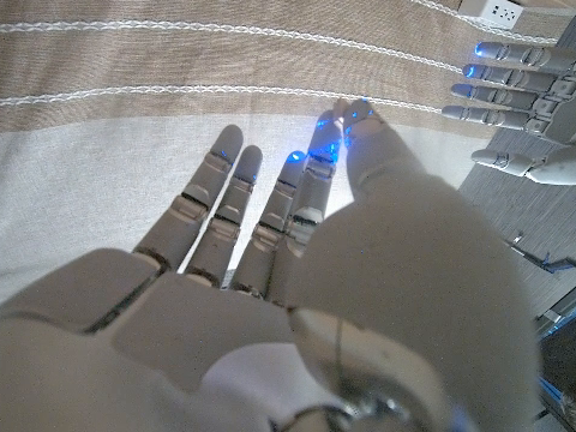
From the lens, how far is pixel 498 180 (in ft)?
5.859

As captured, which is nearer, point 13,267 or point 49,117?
point 49,117

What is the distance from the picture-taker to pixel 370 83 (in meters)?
0.737

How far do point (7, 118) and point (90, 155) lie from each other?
145 millimetres

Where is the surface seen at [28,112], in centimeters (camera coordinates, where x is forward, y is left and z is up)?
(49.2, 51.3, 18.9)

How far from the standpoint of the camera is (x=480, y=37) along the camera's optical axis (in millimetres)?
798

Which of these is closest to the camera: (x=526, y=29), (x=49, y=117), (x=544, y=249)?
(x=49, y=117)

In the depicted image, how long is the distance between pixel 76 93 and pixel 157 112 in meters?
0.152

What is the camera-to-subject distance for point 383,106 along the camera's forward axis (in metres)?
0.789

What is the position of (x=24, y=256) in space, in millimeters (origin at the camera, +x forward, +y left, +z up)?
(641, 690, -97)

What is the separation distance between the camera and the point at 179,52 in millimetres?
541

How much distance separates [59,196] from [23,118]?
0.564ft

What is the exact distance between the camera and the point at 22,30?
0.437m

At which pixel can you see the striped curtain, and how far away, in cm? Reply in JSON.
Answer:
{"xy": [57, 72], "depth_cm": 48.0}

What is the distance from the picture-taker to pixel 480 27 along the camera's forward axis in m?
0.783

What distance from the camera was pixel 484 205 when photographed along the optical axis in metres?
1.862

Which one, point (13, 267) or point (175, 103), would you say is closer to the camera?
point (175, 103)

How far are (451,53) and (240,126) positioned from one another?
610mm
